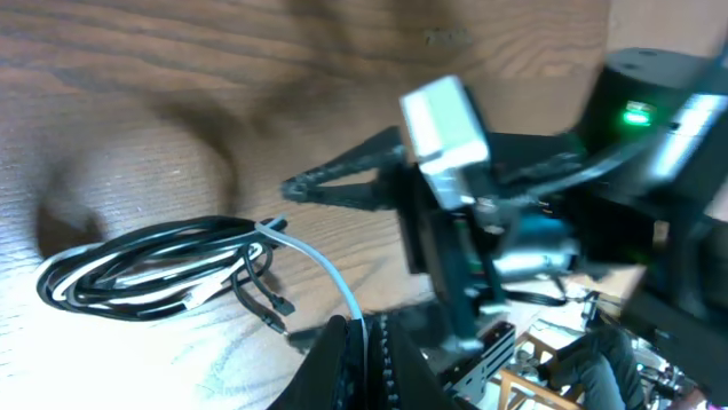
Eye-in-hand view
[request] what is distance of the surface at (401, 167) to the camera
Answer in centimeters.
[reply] 22.6 cm
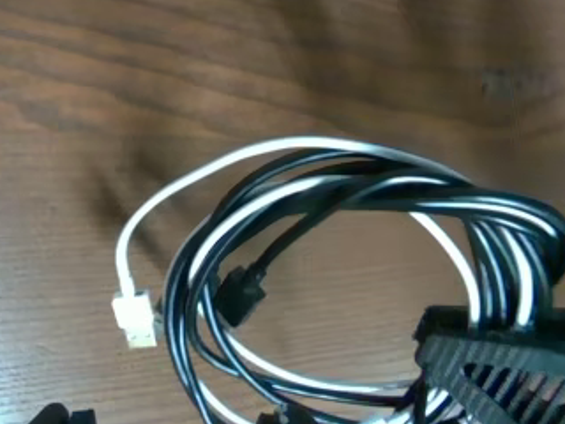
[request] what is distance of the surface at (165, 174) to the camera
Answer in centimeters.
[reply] 28.3 cm
